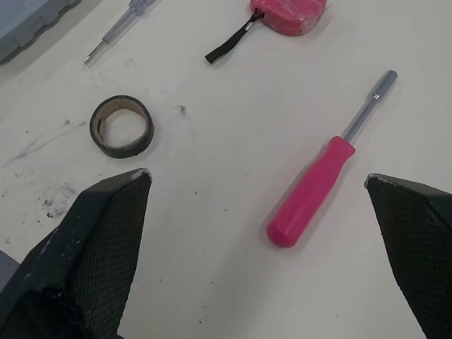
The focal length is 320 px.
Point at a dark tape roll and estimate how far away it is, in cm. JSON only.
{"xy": [119, 103], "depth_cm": 21.9}
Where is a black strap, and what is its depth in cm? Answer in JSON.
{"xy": [230, 44], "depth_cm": 24.7}
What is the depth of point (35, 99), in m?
0.219
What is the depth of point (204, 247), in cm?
19.5
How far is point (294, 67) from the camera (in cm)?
24.8
